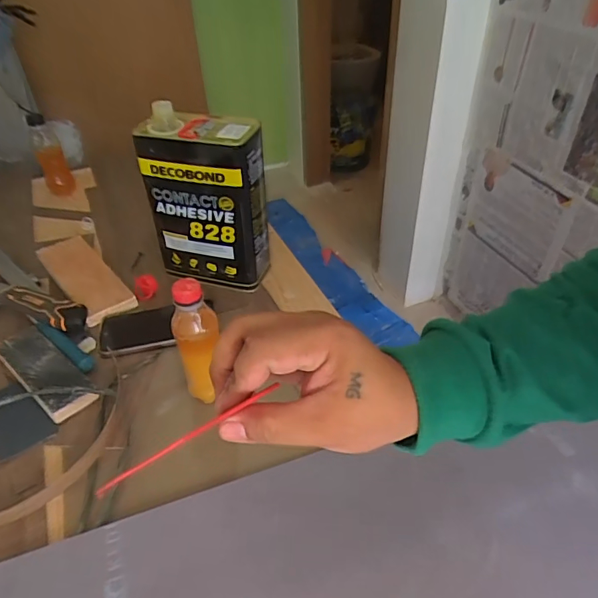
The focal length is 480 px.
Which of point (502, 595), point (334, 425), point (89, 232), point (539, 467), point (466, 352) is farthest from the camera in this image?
point (89, 232)

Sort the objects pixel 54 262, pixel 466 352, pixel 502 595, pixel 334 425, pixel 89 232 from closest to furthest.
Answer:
pixel 334 425 → pixel 466 352 → pixel 502 595 → pixel 54 262 → pixel 89 232

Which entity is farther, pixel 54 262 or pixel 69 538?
pixel 54 262

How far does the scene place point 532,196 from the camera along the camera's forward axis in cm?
110.0

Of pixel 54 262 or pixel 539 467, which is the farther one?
pixel 54 262

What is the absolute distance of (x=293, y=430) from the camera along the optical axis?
0.260 meters

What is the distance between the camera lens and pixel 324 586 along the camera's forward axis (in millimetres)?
451

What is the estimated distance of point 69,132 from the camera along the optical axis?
1.901 meters

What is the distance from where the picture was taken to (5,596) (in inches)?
17.20

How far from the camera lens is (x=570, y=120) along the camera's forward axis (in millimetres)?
962

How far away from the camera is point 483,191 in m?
1.265

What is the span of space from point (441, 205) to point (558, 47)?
599 mm

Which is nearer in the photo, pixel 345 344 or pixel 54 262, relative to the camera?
pixel 345 344

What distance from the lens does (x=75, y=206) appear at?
1027 mm

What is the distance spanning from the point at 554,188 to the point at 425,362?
0.910 meters

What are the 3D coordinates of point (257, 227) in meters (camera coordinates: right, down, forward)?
(-0.063, -0.108, 0.725)

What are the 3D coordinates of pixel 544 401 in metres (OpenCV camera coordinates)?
(0.155, 0.065, 0.303)

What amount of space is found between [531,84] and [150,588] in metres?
1.098

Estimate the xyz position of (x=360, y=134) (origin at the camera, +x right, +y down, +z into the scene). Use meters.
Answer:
(0.296, -0.794, 2.325)

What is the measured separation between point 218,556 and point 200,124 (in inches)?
21.18

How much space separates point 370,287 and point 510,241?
566mm

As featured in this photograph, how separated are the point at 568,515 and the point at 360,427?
1.205ft

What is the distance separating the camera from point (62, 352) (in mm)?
657
